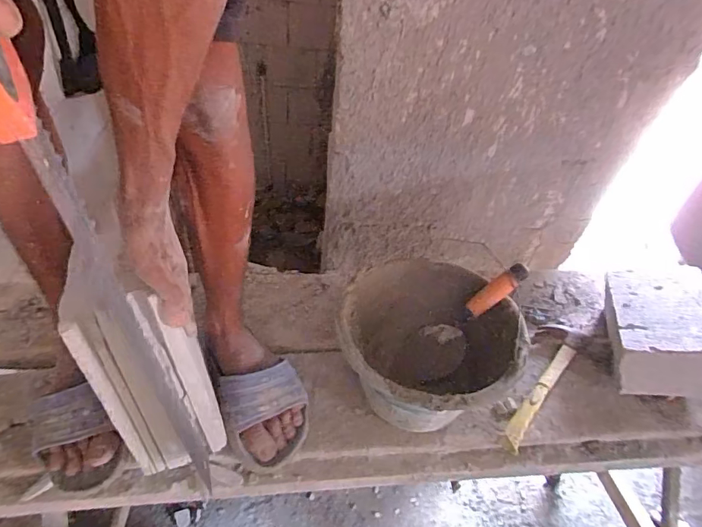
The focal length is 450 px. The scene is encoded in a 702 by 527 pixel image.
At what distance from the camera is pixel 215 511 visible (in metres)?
1.605

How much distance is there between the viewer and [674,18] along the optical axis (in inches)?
33.54

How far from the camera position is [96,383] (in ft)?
1.487

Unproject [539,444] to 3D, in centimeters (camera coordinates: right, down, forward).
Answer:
(28.6, 27.5, 68.2)

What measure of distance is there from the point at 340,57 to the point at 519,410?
695 mm

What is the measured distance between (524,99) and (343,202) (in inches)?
17.52

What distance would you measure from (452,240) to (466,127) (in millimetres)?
338

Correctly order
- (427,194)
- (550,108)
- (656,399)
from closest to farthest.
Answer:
(656,399)
(550,108)
(427,194)

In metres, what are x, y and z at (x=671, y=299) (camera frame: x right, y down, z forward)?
(0.525, 0.059, 0.736)

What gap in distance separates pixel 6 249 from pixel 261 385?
98.9cm

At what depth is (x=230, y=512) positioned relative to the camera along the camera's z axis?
1.596m

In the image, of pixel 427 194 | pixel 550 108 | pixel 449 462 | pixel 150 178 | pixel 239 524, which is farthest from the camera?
pixel 239 524

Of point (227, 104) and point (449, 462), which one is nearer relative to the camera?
point (227, 104)

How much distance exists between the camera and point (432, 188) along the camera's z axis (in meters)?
1.076

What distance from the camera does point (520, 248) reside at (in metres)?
1.255

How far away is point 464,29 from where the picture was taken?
2.648 feet

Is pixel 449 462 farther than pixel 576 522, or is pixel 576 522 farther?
pixel 576 522

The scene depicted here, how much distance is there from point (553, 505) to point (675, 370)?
138.6 centimetres

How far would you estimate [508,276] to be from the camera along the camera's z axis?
633 mm

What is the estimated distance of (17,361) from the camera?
2.416ft

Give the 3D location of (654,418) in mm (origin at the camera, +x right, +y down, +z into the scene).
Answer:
(495, 253, 731)

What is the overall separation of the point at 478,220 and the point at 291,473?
79.8 centimetres

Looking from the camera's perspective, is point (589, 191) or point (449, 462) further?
point (589, 191)
